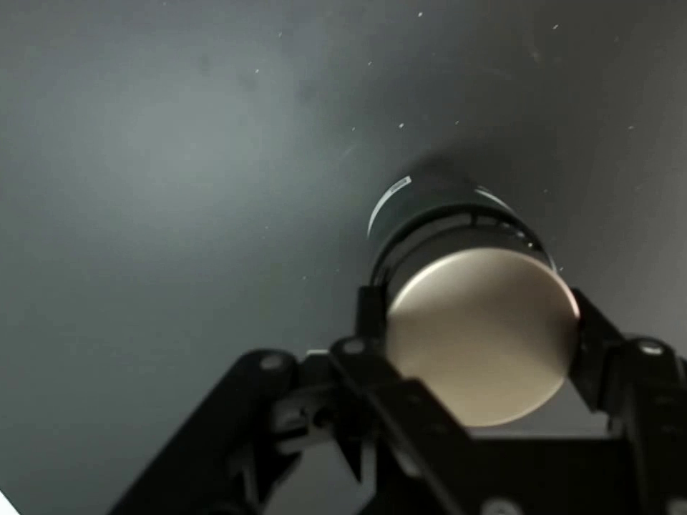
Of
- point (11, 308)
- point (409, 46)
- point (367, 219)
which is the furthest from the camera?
point (11, 308)

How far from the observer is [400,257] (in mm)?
162

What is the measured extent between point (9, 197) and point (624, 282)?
36.0 cm

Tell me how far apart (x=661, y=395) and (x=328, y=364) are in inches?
2.73

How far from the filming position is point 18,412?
0.348 m

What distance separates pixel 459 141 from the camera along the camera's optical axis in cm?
28.9

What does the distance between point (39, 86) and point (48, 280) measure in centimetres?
11.0

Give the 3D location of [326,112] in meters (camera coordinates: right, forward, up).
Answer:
(-0.009, 0.288, 0.079)

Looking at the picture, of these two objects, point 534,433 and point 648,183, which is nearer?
point 648,183

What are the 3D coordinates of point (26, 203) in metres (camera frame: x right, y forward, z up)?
(-0.178, 0.307, 0.030)

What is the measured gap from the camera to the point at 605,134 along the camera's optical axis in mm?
285

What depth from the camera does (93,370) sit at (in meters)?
0.337

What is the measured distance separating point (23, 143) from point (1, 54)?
46 millimetres

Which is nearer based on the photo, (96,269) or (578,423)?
(96,269)

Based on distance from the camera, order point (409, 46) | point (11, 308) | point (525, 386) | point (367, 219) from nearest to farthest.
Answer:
1. point (525, 386)
2. point (409, 46)
3. point (367, 219)
4. point (11, 308)

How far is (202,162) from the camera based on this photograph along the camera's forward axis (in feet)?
0.975

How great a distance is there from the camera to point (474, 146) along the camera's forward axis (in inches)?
11.41

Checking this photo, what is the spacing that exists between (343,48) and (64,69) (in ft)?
0.482

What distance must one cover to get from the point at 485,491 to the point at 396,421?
21 mm

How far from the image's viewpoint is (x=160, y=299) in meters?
0.321

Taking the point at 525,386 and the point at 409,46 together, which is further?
the point at 409,46

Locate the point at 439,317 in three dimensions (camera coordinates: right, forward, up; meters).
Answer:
(0.026, 0.143, -0.017)

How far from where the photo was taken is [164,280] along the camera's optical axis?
1.043 feet
